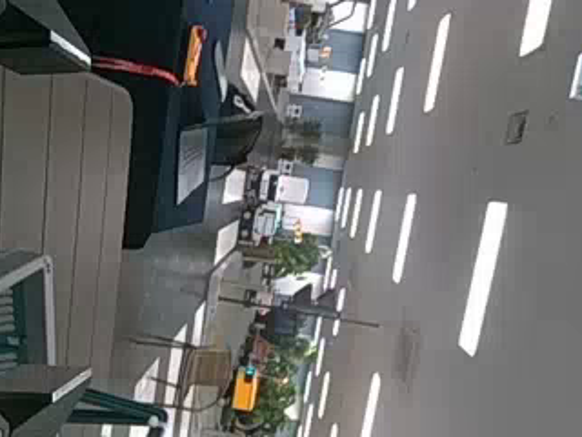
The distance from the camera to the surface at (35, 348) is 34 cm.
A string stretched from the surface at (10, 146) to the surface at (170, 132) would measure 60 cm.
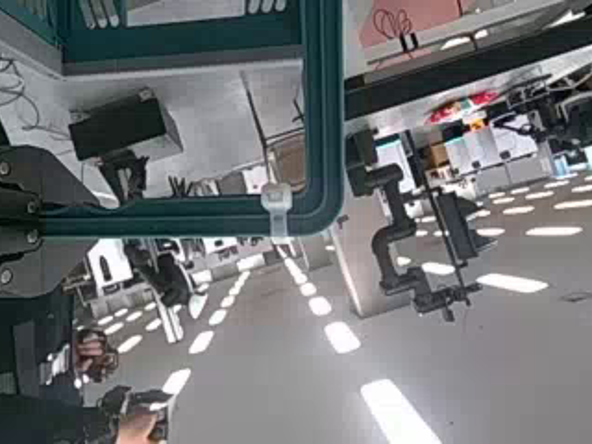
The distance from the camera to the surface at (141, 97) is 241 cm.
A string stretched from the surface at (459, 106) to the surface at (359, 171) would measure 46 cm.
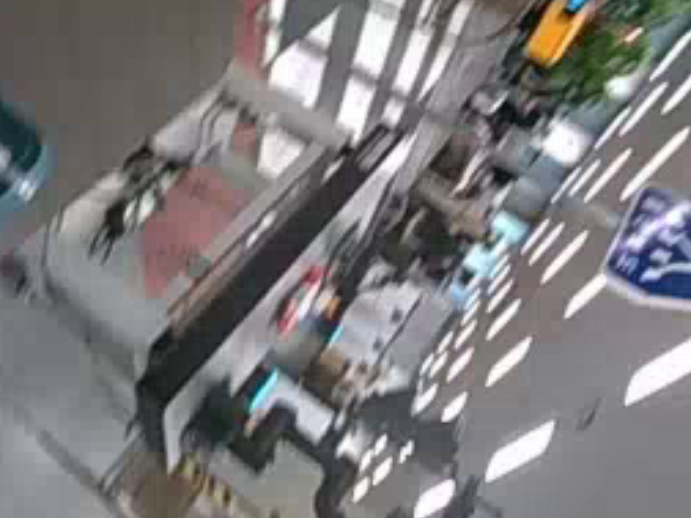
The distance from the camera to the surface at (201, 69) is 76 cm.
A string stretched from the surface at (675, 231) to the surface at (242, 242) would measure 137 cm.
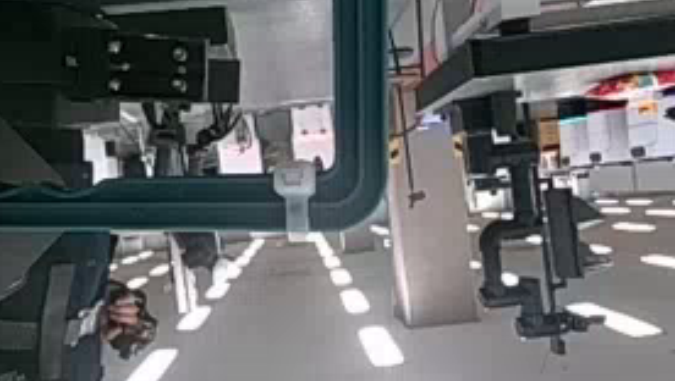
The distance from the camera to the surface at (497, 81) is 147 cm.
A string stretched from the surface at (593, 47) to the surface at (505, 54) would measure 22 cm.
